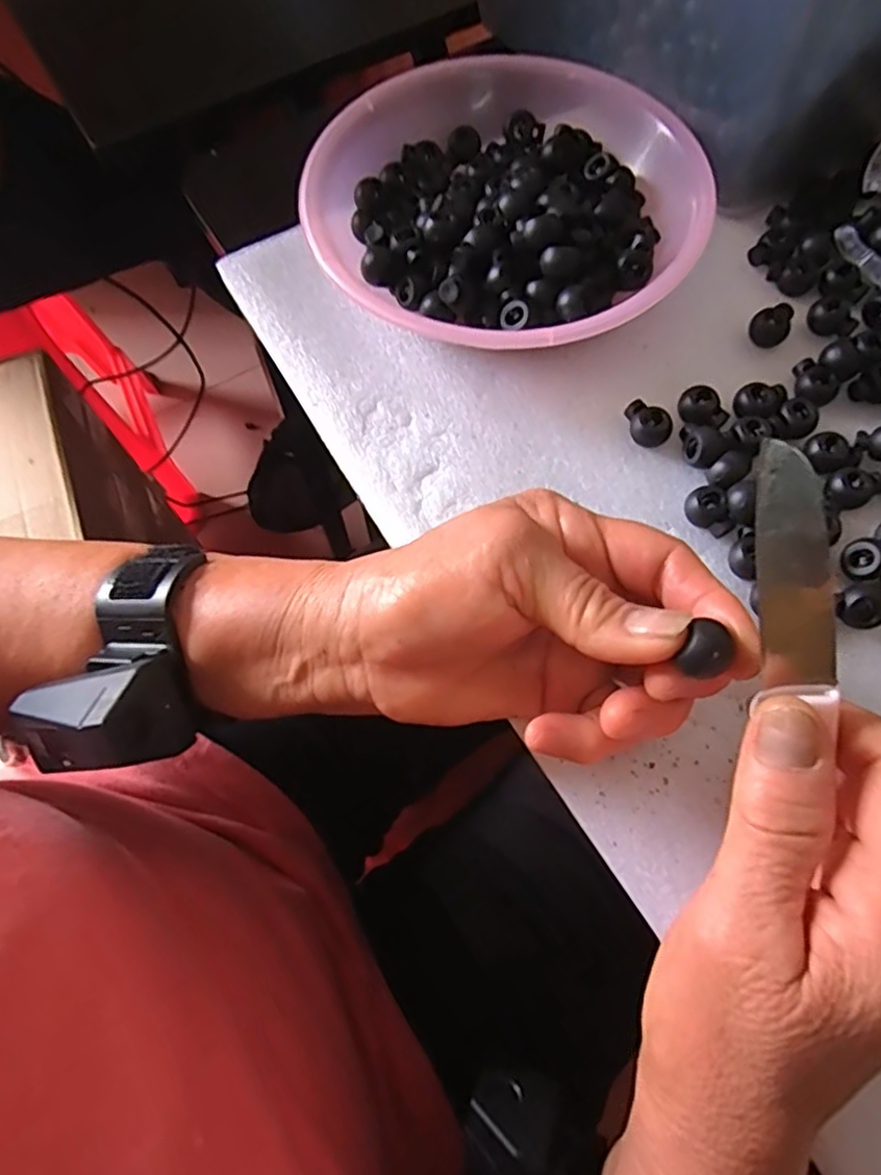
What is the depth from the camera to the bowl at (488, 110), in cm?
33.4
